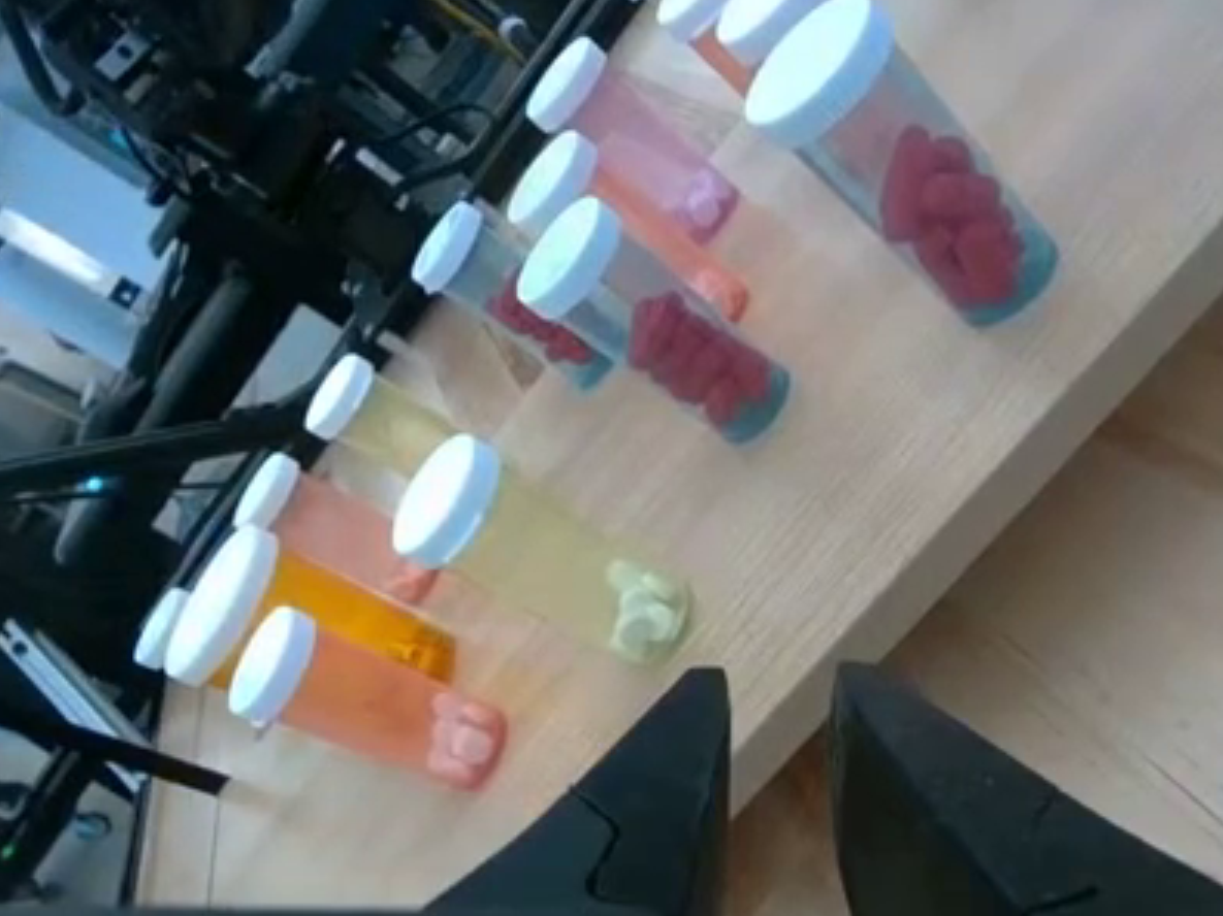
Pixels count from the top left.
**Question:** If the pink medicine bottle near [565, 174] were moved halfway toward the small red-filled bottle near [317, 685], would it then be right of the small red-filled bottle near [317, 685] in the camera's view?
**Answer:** Yes

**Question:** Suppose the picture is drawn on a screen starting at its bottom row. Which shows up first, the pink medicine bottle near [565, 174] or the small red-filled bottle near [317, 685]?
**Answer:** The small red-filled bottle

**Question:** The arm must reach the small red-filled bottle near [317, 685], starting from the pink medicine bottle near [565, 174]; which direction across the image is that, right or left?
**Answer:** Left

